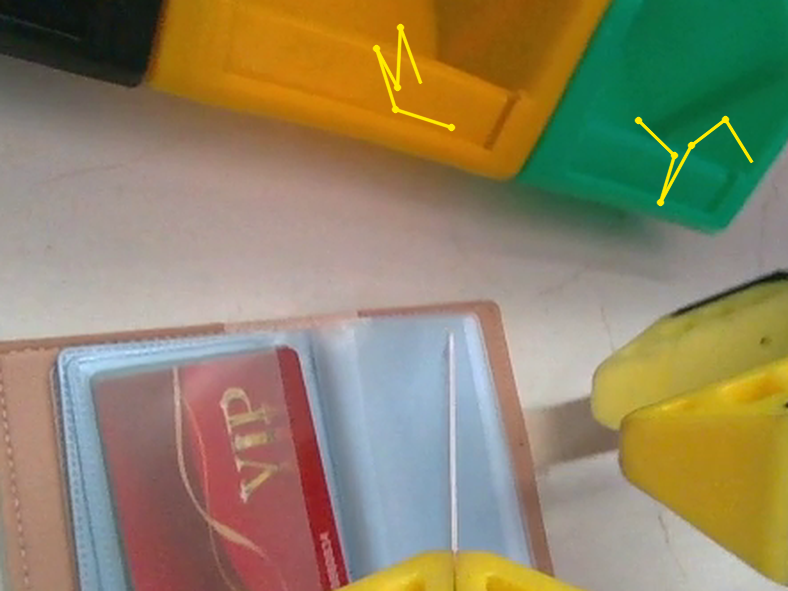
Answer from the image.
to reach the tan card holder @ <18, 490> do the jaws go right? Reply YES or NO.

NO.

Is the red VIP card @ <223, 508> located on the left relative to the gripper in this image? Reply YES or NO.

YES.

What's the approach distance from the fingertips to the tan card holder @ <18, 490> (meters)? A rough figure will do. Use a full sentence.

For the fingertips to be even with the tan card holder @ <18, 490>, the arm must advance 0.06m.

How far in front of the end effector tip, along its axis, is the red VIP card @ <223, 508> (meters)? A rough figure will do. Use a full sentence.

Along where the gripper points, the separation between its tips and the red VIP card @ <223, 508> is 0.07m.

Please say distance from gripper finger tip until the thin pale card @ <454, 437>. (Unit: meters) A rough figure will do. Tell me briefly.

The thin pale card @ <454, 437> sits 0.13m from the gripper's fingertips.

